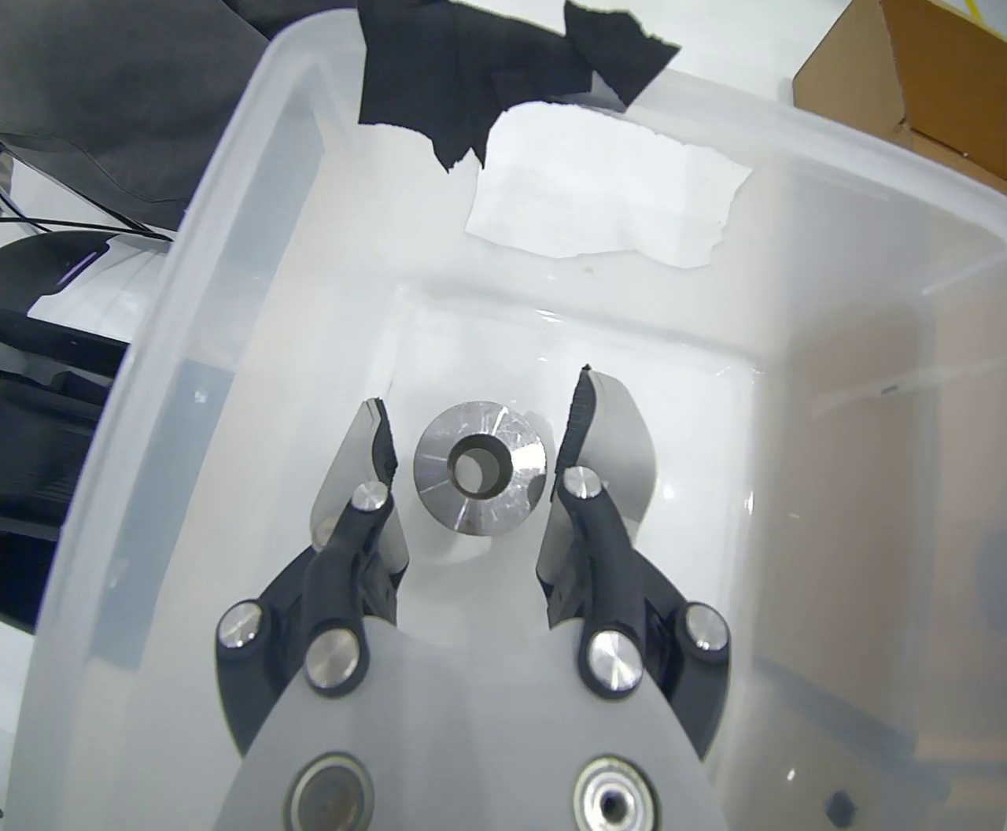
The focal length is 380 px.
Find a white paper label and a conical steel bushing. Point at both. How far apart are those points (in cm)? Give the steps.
White paper label: pixel (606, 196), depth ≈ 10.4 cm
Conical steel bushing: pixel (480, 505), depth ≈ 10.5 cm
Offset in the image plane ≈ 9.4 cm
Depth offset = 10.5 − 10.4 = 0.1 cm
Straight-line distance = √(offset in the image plane² + depth offset²) = √(9.4² + 0.1²) = 9.4 cm
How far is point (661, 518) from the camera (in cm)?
15.4
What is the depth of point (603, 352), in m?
0.167
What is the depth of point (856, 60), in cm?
15.0
